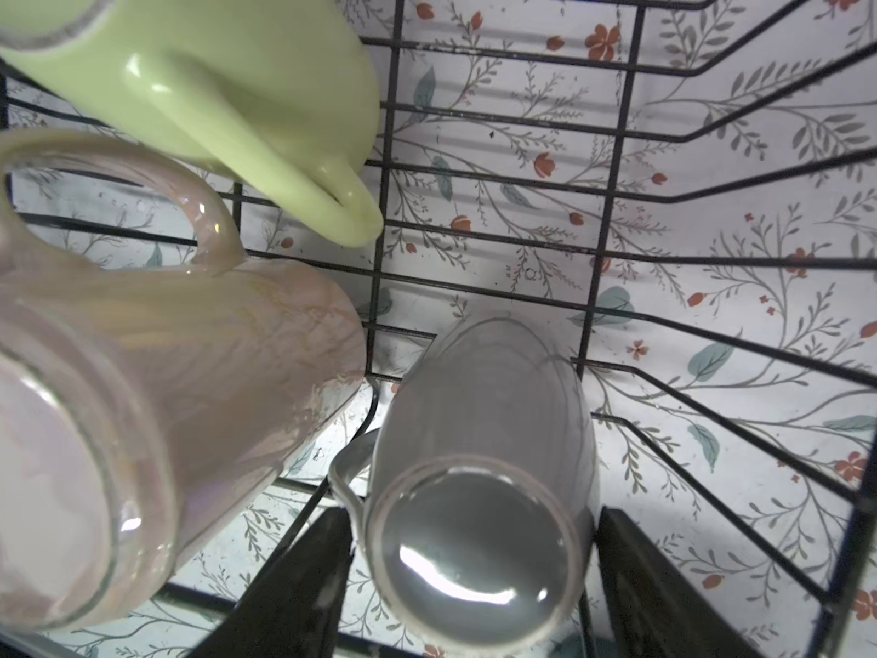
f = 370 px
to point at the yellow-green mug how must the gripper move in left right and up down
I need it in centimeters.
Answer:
left by 6.3, up by 9.6
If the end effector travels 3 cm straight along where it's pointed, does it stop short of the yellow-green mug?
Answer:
yes
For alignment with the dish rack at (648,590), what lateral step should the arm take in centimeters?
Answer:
right by 3.3
